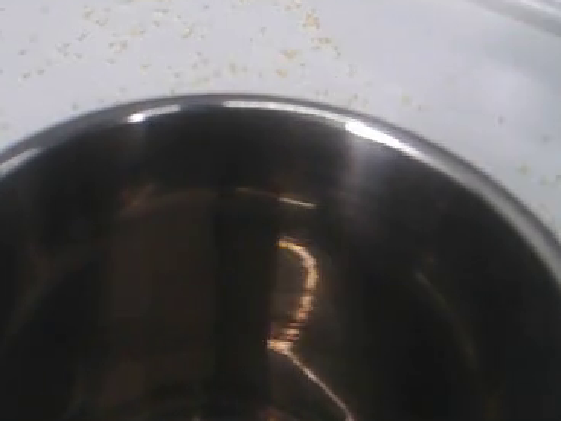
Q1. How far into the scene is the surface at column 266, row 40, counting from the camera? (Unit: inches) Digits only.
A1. 8.8

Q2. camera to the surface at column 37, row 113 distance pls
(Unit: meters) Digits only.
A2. 0.201

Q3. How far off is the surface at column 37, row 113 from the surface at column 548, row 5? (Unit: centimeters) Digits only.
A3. 14.9

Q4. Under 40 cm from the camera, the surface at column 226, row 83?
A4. Yep

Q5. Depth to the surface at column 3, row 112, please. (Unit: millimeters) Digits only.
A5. 201

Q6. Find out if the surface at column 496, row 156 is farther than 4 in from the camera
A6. Yep

